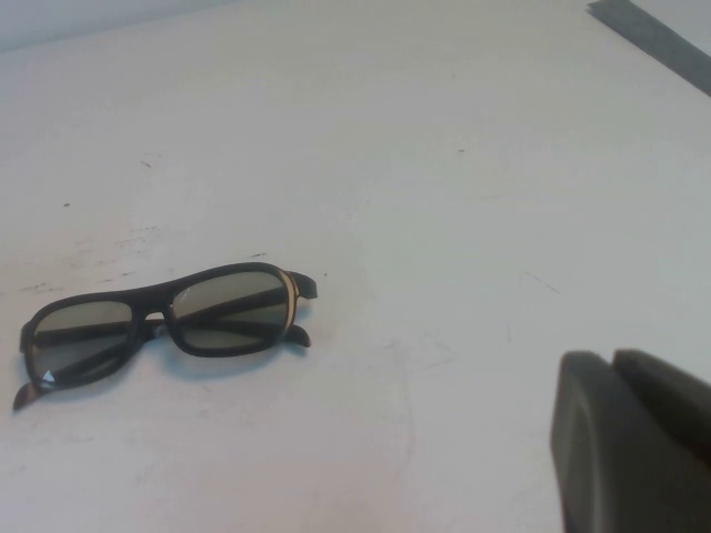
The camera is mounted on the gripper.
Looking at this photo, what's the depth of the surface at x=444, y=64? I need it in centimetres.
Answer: 54.1
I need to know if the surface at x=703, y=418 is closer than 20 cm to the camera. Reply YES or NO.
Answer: YES
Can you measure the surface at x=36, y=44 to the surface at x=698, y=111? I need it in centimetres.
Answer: 59.3
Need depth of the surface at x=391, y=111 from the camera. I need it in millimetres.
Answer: 503
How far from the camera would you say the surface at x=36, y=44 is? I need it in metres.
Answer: 0.666
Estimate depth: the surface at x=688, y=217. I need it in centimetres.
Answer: 38.1
